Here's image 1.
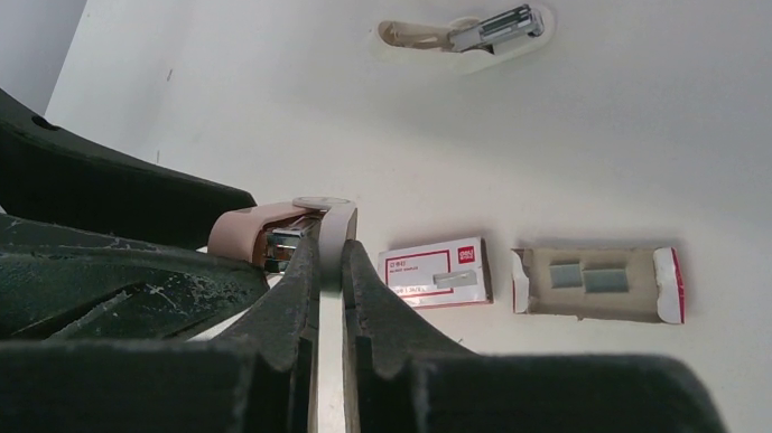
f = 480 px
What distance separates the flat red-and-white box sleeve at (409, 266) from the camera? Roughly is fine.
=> Approx. 299 millimeters.
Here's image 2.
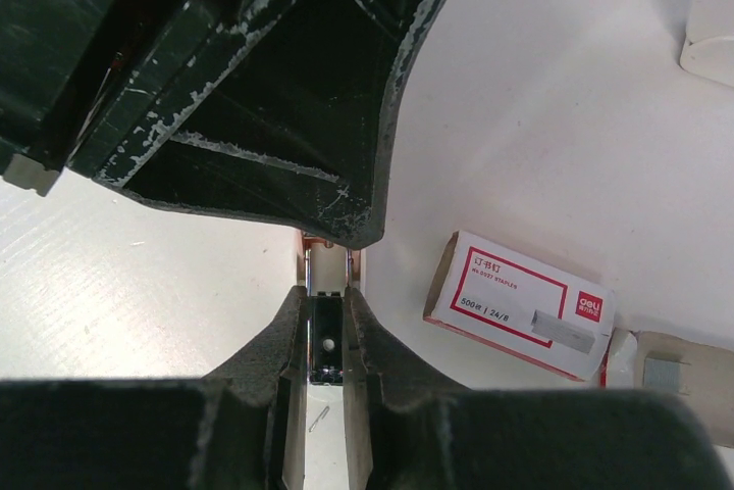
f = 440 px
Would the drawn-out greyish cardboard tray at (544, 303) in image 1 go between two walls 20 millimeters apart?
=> Nope.
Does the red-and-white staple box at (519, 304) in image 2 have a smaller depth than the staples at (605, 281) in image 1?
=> Yep.
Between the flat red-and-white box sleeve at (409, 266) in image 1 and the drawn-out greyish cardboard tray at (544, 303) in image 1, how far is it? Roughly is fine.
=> Approx. 79 millimeters.
